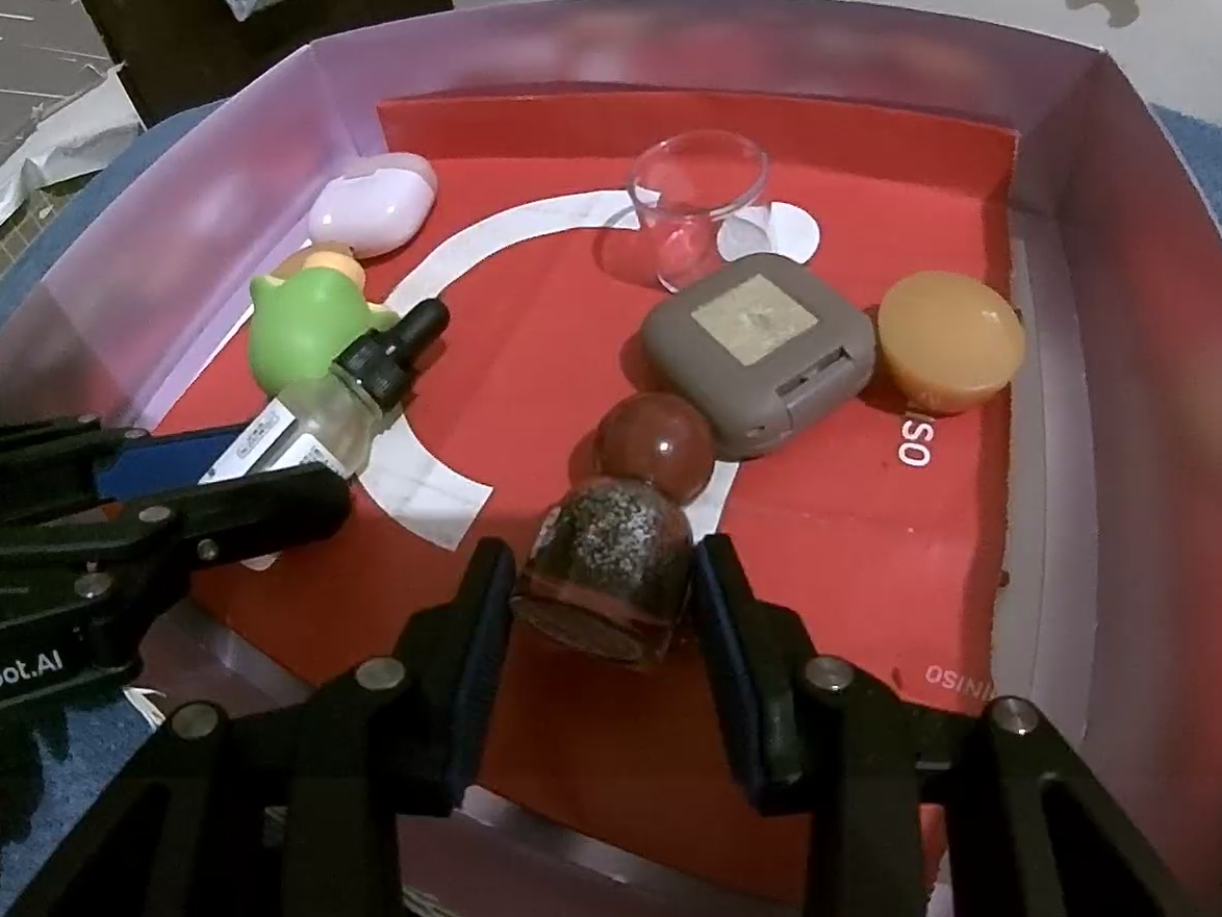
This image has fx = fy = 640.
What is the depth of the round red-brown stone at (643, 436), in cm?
13.3
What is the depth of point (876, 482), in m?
0.133
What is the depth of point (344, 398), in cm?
15.1
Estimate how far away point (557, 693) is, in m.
0.118
